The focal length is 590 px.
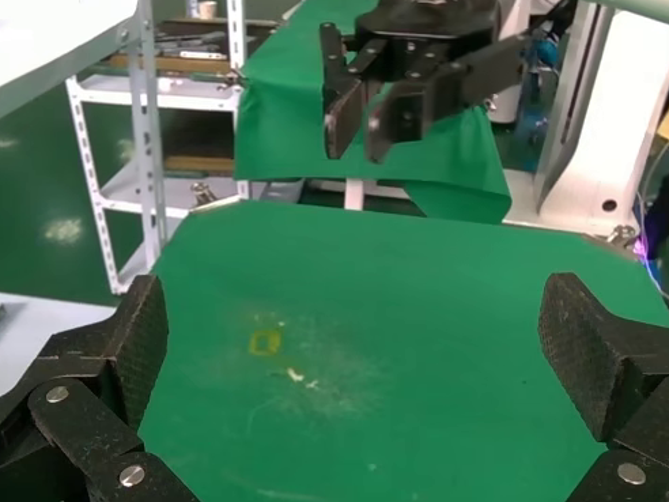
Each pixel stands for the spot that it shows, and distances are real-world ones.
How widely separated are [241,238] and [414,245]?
21.2 cm

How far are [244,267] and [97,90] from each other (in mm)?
941

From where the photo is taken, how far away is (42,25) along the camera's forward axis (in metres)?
0.68

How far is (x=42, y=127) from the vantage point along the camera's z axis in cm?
289.2

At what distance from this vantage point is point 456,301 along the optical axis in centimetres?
65.1

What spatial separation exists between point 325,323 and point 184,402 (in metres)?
0.17

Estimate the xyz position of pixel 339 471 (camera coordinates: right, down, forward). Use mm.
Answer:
(3, 171, 457)

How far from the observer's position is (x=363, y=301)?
63.7cm

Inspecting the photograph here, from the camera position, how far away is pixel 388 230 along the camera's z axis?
0.77 meters

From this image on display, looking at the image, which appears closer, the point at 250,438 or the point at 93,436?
the point at 93,436

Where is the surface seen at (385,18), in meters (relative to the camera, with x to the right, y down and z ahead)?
(0.039, -0.180, 0.459)

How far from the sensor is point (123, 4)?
0.77 meters

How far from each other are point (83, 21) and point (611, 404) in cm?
75.2

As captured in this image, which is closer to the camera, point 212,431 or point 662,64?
point 212,431

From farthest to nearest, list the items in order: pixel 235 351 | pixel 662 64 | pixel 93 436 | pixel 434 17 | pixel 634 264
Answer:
1. pixel 662 64
2. pixel 634 264
3. pixel 235 351
4. pixel 434 17
5. pixel 93 436

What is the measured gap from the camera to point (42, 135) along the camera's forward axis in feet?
9.23

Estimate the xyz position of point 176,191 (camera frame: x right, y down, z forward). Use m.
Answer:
(-0.453, -0.171, 1.671)

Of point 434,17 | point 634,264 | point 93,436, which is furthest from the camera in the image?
point 634,264

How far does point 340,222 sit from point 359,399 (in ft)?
1.00

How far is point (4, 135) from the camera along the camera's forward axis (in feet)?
9.13

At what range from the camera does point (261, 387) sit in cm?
52.0

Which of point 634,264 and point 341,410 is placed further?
point 634,264

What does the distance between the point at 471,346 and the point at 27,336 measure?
49.9 cm
